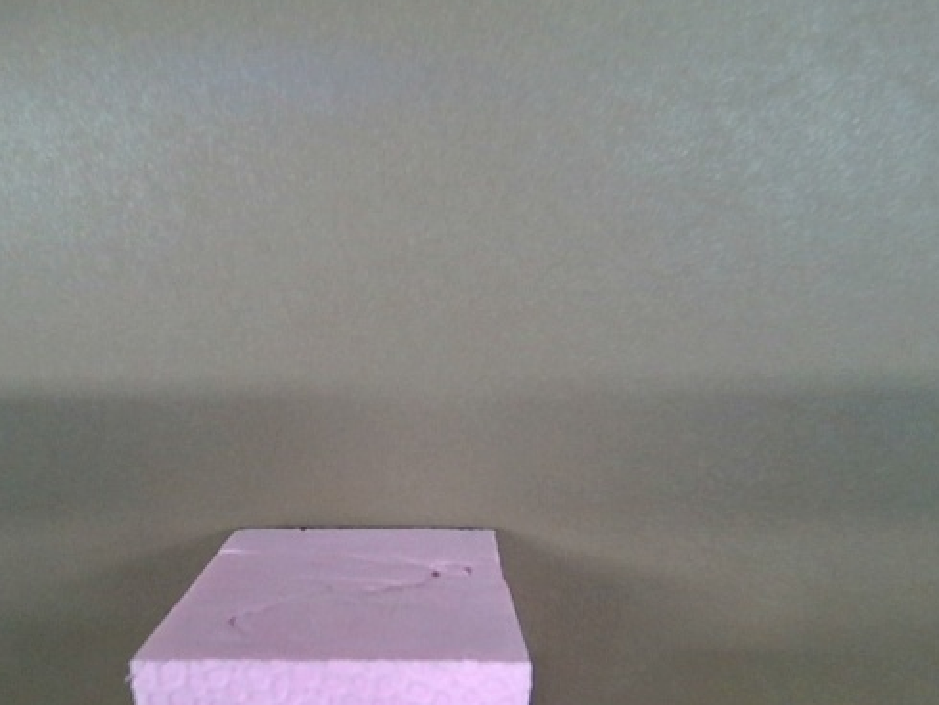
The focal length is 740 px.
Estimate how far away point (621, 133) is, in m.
0.153
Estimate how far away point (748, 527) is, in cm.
16.9
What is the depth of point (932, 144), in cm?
15.2
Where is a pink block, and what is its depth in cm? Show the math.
Position in the image: (332, 692)
Endpoints: (137, 704), (527, 704)
Size in pixels = 527 - 137 = 390 px
Actual size ~ 6.0 cm
Depth = focal length * actual size / size in pixels = 740 * 6.0 / 390 = 11.4 cm
